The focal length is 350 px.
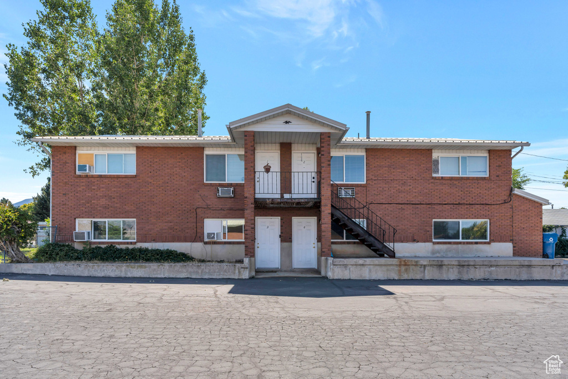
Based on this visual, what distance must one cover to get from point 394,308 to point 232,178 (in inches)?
342

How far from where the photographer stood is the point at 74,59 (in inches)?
992

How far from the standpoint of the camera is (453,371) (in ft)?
15.8

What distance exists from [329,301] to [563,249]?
55.2 ft

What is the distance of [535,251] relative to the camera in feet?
50.2

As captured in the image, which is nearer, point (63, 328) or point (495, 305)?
point (63, 328)

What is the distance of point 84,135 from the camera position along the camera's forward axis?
23.9m

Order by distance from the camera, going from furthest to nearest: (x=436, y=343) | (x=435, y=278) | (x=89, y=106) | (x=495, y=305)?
1. (x=89, y=106)
2. (x=435, y=278)
3. (x=495, y=305)
4. (x=436, y=343)

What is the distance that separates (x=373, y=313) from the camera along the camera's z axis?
7.88 metres

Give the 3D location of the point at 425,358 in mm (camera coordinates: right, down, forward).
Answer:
(2163, 2582, 5285)

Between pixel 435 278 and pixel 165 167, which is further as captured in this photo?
pixel 165 167

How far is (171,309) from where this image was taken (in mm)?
8062

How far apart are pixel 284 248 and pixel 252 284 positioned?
357 cm

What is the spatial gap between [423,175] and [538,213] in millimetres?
5511

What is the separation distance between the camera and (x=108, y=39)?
24.3 meters

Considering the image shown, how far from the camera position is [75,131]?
2347 cm

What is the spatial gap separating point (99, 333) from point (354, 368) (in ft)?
15.1

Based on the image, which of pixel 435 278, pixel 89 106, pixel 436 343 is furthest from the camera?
pixel 89 106

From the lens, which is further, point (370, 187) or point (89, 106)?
point (89, 106)

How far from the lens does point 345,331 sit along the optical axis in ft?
21.8

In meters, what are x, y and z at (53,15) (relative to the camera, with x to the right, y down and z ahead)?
(-16.26, -12.29, 24.44)

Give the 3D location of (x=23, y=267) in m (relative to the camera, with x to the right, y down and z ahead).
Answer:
(-9.27, 2.78, 12.30)

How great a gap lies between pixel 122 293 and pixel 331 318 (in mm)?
5934
